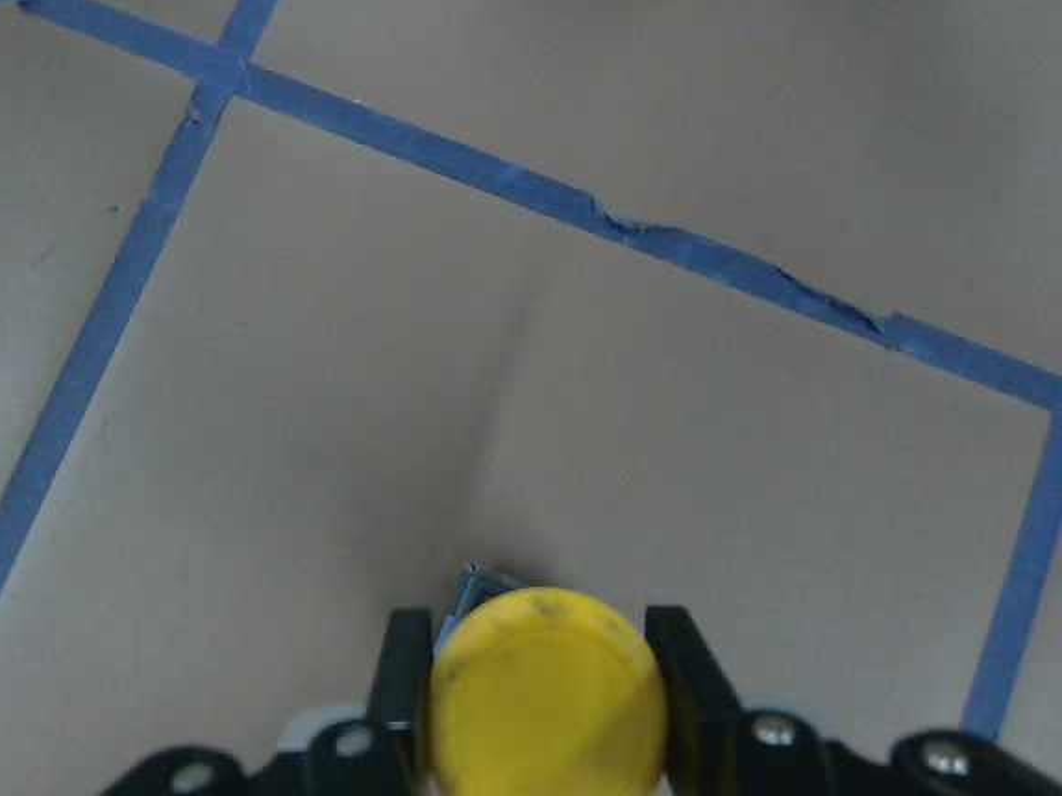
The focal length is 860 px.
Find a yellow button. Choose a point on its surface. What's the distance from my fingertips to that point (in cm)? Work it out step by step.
Where the fingertips would meet: at (537, 663), depth ≈ 16.0 cm
Yellow button: at (546, 695), depth ≈ 13.5 cm
Forward = object depth - fingertip depth = 13.5 - 16.0 = -2.5 cm
Right of the fingertips ≈ 0.0 cm
Down from the fingertips ≈ -0.4 cm
Total distance = sqrt(forward^2 + right^2 + down^2) = sqrt((-2.5)^2 + 0.0^2 + (-0.4)^2) = 2.5 cm
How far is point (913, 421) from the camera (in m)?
0.221
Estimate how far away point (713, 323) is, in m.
0.224
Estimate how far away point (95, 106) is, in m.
0.228
